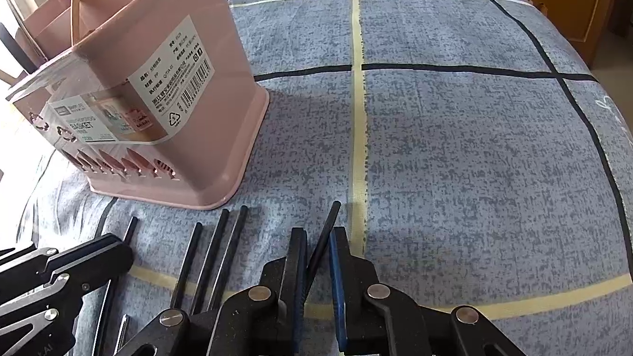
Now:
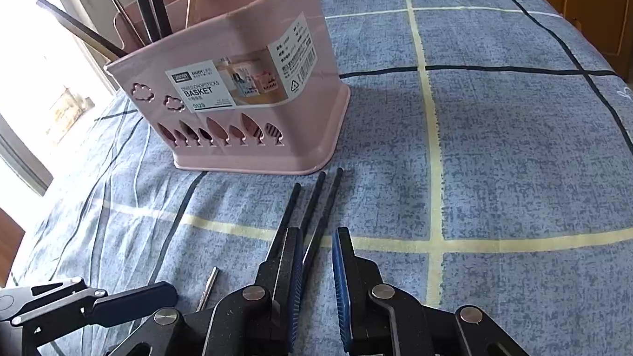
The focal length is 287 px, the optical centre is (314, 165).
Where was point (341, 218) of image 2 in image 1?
[243, 271]
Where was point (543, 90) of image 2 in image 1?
[507, 98]
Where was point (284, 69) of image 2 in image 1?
[156, 101]
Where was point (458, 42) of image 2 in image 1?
[407, 33]
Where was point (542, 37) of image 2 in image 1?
[509, 29]
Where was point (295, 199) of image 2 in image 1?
[197, 241]
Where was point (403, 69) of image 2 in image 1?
[334, 69]
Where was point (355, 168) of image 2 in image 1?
[262, 206]
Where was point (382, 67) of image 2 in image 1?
[310, 65]
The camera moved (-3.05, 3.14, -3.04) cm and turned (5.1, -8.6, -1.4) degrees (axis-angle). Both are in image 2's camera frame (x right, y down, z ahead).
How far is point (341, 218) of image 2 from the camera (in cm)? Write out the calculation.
Match in image 1: (243, 271)
Lens distortion: too large to triangulate
Depth ≈ 15.4 cm
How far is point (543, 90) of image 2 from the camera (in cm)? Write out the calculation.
Match in image 1: (507, 98)
Lens distortion: too large to triangulate
Depth ≈ 16.5 cm
